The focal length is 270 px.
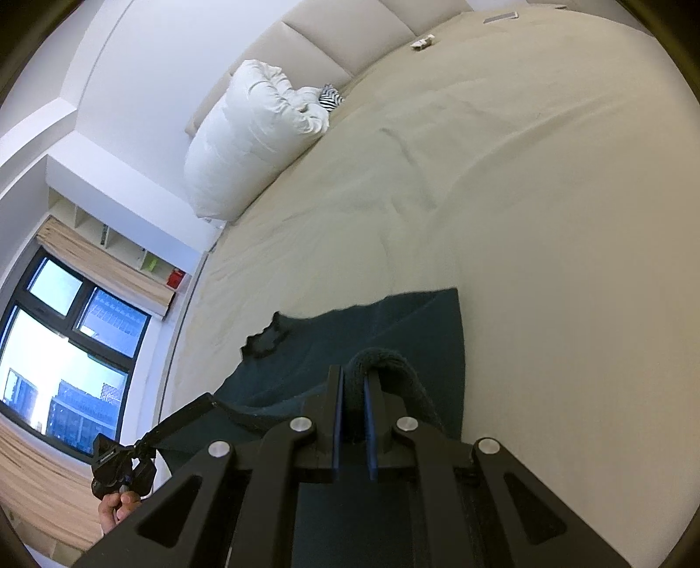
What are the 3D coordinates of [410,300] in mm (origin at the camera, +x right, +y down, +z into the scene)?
(52, -3, 227)

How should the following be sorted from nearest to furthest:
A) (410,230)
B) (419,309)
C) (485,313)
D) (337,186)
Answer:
(485,313)
(419,309)
(410,230)
(337,186)

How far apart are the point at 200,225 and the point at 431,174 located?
1.99 meters

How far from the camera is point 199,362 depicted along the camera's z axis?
592 mm

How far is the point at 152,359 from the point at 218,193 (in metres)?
1.83

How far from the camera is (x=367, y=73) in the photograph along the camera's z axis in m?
0.99

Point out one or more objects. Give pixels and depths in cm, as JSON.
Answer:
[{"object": "large white pillow", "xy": [249, 140], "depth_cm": 79.5}]

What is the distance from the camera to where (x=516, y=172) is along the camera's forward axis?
205 mm

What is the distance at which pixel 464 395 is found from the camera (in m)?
0.16

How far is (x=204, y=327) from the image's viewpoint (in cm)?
70.2

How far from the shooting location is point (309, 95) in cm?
95.6

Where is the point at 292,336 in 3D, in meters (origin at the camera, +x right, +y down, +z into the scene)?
(-0.071, 0.040, 0.327)

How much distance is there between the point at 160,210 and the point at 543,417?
89.57 inches

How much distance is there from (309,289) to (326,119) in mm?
900

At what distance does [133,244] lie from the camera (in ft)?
6.06

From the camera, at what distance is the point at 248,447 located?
0.07 meters

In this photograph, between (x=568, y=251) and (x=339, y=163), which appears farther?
(x=339, y=163)

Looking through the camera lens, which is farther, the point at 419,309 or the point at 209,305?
the point at 209,305
